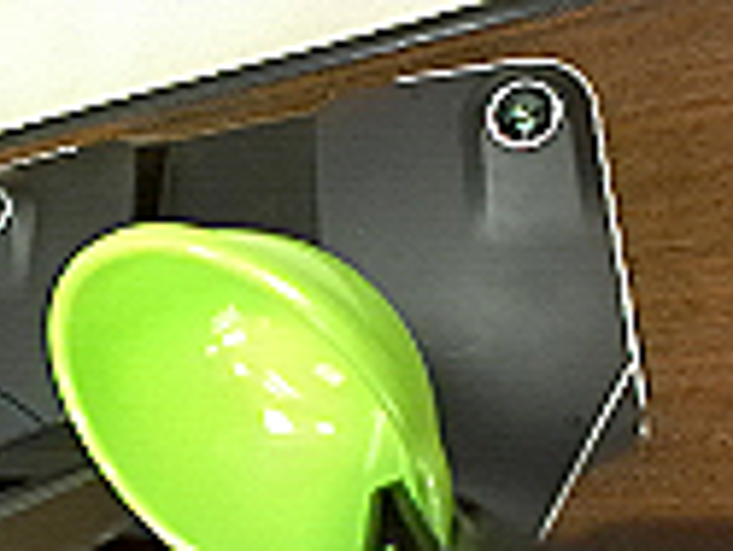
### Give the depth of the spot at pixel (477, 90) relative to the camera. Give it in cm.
43.7 cm.

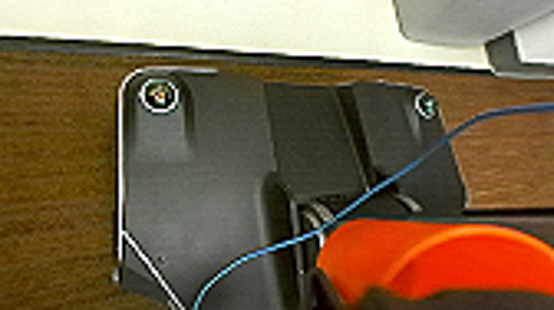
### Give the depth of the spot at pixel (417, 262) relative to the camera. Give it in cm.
15.5 cm.

